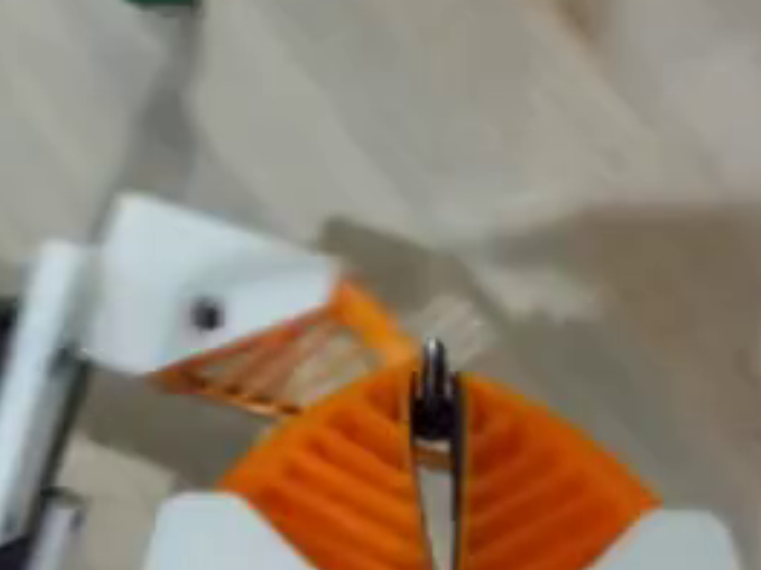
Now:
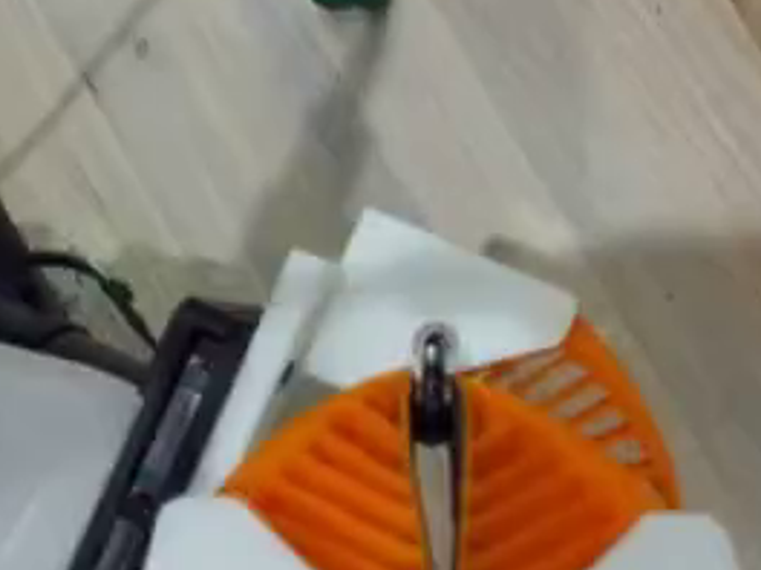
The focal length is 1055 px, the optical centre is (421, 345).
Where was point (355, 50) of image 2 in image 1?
[174, 46]
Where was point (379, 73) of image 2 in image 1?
[199, 67]
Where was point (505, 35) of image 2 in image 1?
[318, 19]
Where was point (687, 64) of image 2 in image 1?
[495, 32]
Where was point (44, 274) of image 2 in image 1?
out of view
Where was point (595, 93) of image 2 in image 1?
[410, 68]
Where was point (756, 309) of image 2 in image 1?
[585, 265]
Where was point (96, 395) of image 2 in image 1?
out of view
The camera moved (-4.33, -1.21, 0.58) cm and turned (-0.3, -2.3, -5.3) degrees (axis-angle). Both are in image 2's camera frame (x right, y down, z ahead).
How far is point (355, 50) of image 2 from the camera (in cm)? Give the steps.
Same point in image 1: (174, 46)
Lens distortion: small
Without the rotation = (174, 46) rotated by (0.3, 2.3, 5.3) degrees = (247, 23)
Shift in x = 247 - 355 = -108 px
Pixels from centre = 247 - 421 = -174 px
Depth = (focal length × move right - pixels from centre × move ahead) / shift = (1055 × (-4.33) - (-174) × 0.58) / (-108) = (-4568.15 - (-100.92)) / (-108) = -4467.23 / (-108) = 41.4 cm
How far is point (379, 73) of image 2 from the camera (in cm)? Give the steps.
Same point in image 1: (199, 67)
Lens distortion: small
Without the rotation = (199, 67) rotated by (0.3, 2.3, 5.3) degrees = (269, 46)
Shift in x = 269 - 379 = -110 px
Pixels from centre = 269 - 421 = -152 px
Depth = (focal length × move right - pixels from centre × move ahead) / shift = (1055 × (-4.33) - (-152) × 0.58) / (-110) = (-4568.15 - (-88.16)) / (-110) = -4479.99 / (-110) = 40.7 cm
